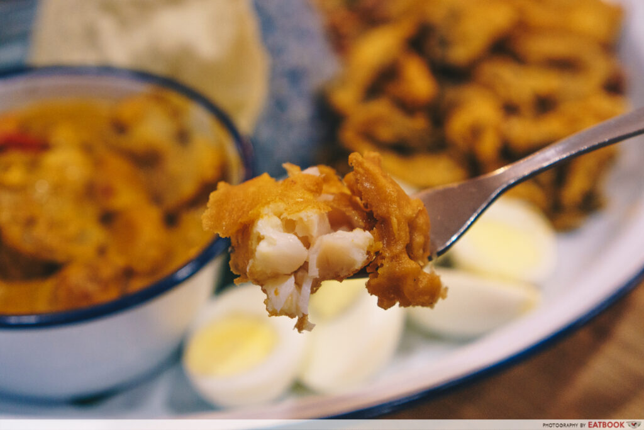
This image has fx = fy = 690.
How far back from the lens is the egg yolk at (231, 345) in centimetres? -> 25
Which is closer to the camera if you compare the sliced boiled egg at (475, 305) and the point at (526, 26)? -> sliced boiled egg at (475, 305)
Guess how far the point at (111, 218) is from the lens. Report lengths in centimetres. -> 26
Judging from the image, how far is the sliced boiled egg at (475, 305) from the egg yolk at (231, 345) in centimetres? -> 9
